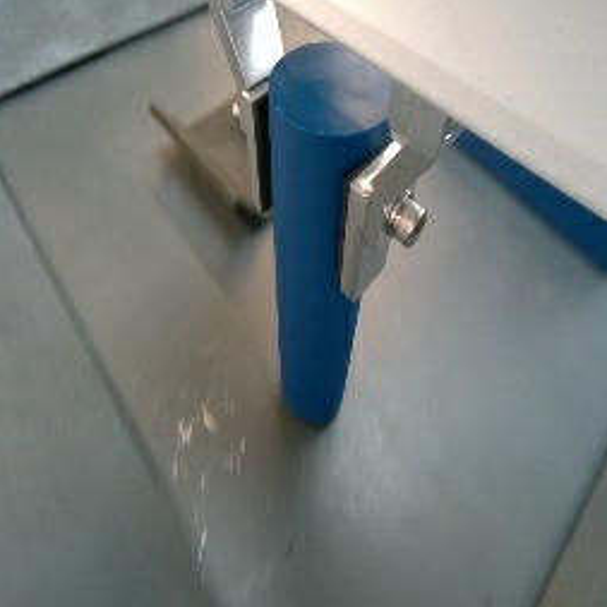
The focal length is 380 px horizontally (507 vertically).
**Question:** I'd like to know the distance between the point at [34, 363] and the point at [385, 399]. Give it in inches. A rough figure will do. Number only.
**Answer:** 8

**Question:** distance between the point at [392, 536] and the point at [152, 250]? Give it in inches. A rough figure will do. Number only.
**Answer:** 9

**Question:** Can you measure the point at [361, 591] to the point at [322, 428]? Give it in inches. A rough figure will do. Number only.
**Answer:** 3

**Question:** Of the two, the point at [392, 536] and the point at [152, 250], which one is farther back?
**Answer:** point at [152, 250]

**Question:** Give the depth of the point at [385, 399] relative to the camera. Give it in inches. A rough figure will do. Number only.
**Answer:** 10

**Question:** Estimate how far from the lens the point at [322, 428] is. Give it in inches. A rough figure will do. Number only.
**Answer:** 9

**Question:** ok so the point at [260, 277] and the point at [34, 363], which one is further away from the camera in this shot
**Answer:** point at [260, 277]

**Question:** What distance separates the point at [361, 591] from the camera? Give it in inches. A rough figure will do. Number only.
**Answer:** 8

